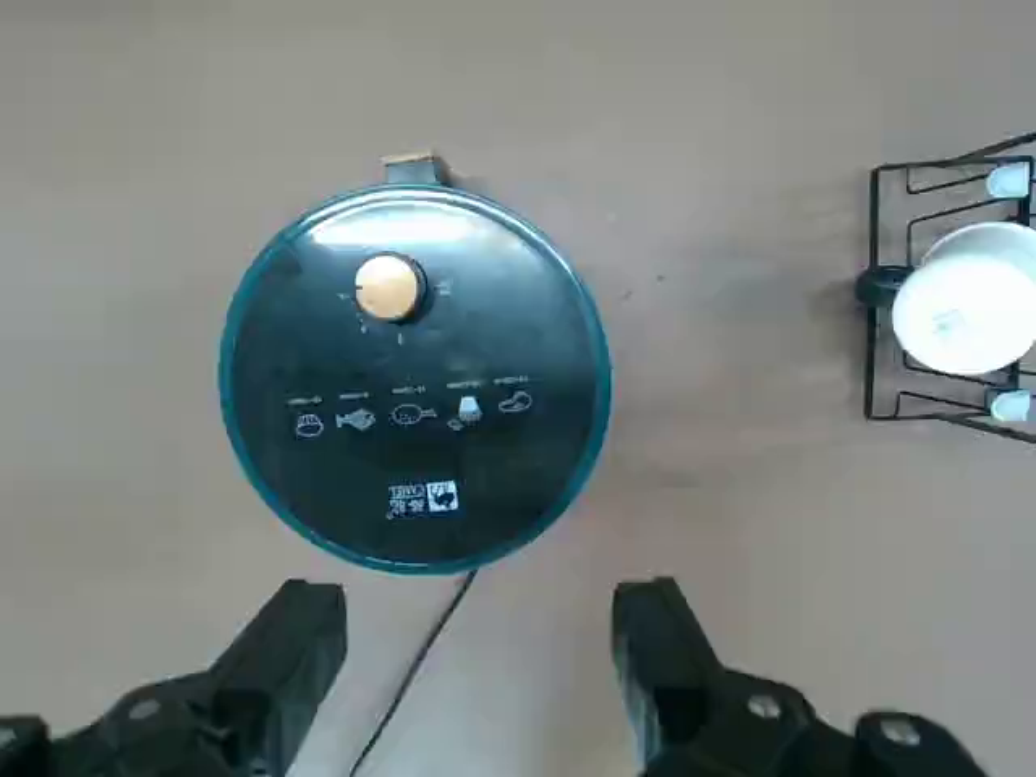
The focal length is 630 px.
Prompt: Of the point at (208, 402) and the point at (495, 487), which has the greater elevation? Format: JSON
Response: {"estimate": "point at (495, 487)"}

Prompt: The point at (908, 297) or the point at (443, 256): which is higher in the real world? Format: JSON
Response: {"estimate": "point at (443, 256)"}

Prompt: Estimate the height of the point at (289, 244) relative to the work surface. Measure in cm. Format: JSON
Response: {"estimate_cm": 26.0}

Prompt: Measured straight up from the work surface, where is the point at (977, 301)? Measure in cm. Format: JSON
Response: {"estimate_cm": 14.8}

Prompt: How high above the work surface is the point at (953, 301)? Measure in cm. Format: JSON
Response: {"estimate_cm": 14.2}

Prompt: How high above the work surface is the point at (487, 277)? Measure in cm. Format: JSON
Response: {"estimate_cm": 26.0}

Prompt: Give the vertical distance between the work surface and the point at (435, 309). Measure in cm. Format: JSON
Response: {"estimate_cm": 26.1}

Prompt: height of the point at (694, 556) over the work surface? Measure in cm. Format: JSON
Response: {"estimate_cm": 0.0}

